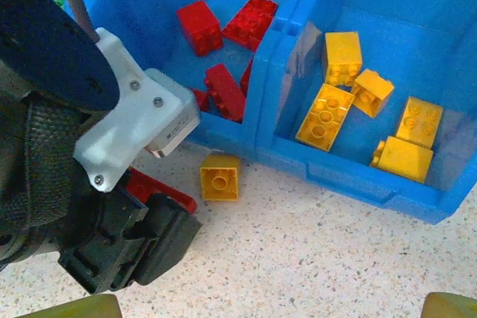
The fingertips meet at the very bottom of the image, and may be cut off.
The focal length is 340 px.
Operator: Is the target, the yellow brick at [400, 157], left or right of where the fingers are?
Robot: right
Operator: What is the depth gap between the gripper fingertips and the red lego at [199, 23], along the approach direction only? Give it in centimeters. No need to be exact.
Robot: 31 cm
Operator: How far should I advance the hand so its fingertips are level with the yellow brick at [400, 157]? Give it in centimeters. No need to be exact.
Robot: 19 cm
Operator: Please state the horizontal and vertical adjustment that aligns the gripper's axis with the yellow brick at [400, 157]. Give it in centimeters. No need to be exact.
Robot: 11 cm to the right, then 3 cm down
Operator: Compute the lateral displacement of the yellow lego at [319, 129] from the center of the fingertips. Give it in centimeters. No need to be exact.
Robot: 5 cm to the right
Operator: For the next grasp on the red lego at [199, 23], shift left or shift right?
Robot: left
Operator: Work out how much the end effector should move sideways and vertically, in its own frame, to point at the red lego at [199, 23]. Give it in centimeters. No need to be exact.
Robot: 7 cm to the left, then 7 cm up
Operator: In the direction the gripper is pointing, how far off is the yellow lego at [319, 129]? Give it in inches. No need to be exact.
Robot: 9 in
